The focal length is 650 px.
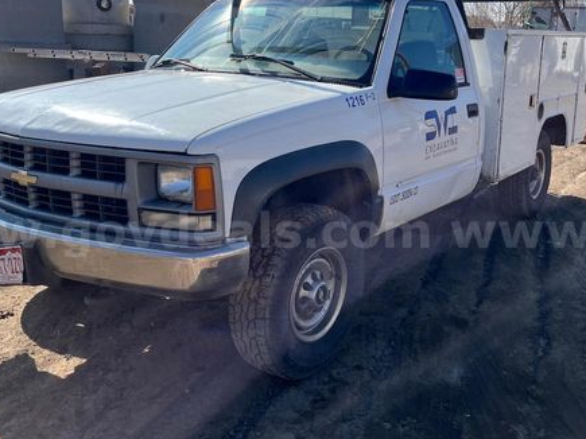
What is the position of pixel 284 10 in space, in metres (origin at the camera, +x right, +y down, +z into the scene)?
(-0.05, -1.38, 4.24)

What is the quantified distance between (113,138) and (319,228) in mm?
1129

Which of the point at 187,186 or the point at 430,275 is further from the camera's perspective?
the point at 430,275

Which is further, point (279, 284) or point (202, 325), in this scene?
point (202, 325)

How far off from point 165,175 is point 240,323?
0.87 m

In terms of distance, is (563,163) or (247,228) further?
(563,163)

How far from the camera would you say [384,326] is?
4.23m

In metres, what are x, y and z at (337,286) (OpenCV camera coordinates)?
(0.26, 0.38, 3.79)

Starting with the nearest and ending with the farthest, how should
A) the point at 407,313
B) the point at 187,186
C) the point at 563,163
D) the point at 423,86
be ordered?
the point at 187,186
the point at 423,86
the point at 407,313
the point at 563,163

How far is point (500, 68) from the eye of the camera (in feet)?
16.2

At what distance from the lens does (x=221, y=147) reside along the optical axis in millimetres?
2859

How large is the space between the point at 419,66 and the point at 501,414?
2.18 m

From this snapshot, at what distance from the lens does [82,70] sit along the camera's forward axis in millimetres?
10616

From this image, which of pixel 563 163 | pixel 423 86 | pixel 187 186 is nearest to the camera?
pixel 187 186

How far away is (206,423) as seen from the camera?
3.23m

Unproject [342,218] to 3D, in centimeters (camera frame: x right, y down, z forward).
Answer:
(27, 0, 355)

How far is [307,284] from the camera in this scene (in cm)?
358

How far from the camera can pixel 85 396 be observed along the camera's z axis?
11.3 ft

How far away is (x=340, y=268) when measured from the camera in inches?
148

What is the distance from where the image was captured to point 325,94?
11.4 ft

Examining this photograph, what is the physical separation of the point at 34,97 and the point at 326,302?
1.97 meters

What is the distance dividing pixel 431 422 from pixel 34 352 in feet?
7.45

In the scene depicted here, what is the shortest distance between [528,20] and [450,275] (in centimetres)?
382
